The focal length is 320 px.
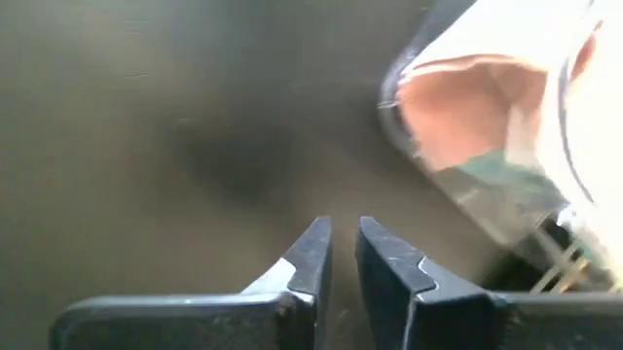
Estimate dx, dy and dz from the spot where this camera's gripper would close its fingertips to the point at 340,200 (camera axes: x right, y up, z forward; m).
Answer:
(0.001, 0.006, 0.059)

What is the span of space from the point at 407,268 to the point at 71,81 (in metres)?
0.15

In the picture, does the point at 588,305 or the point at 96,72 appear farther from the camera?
the point at 96,72

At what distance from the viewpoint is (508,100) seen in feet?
0.39

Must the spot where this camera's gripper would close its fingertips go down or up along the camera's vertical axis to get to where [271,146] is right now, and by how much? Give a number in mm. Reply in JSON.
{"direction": "up", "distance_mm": 33}

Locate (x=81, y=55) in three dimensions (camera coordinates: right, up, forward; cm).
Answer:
(-9.6, 4.9, 12.9)

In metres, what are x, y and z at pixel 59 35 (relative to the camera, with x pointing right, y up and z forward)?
(-0.103, 0.056, 0.126)

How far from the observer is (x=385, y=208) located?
176 millimetres

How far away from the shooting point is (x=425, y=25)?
0.16 meters

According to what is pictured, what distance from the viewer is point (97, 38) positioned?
0.423 ft

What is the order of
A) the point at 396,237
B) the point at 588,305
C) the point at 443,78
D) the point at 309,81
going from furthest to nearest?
the point at 309,81
the point at 443,78
the point at 396,237
the point at 588,305

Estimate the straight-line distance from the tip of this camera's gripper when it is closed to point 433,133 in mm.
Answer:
60

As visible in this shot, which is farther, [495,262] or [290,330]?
[495,262]

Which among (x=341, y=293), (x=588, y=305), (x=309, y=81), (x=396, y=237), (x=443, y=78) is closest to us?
(x=588, y=305)

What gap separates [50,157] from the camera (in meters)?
0.13

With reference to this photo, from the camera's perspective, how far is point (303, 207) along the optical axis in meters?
0.16

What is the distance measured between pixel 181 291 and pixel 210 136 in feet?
0.25

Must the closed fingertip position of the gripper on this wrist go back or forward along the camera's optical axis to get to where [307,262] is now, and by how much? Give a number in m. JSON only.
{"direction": "back", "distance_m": 0.037}

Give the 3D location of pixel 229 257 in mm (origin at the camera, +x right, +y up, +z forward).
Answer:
(-44, -40, 158)

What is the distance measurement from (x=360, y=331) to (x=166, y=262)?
0.374ft

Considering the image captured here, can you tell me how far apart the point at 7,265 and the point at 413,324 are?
16.8 centimetres

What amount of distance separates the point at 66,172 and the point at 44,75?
40 millimetres

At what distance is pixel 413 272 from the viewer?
67 millimetres

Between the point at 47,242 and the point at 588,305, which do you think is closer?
the point at 588,305

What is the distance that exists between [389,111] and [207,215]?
0.11 meters

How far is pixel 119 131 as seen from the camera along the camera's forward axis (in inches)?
5.38

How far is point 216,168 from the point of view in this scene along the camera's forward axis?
0.15 metres
